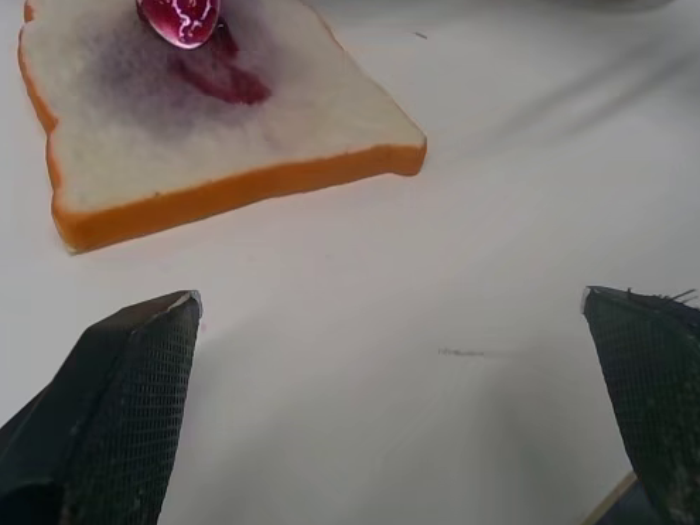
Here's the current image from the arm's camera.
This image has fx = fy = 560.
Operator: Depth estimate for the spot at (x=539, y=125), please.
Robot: 21.2 centimetres.
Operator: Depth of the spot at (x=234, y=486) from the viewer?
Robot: 11.3 centimetres.
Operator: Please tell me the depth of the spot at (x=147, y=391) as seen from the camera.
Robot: 7.7 centimetres.
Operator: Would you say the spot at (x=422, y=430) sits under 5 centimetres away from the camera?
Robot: Nope.
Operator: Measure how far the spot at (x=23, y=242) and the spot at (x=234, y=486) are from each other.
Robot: 8.3 centimetres.
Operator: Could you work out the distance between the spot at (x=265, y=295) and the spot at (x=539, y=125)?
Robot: 13.0 centimetres.
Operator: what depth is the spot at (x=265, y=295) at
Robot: 14.4 centimetres.
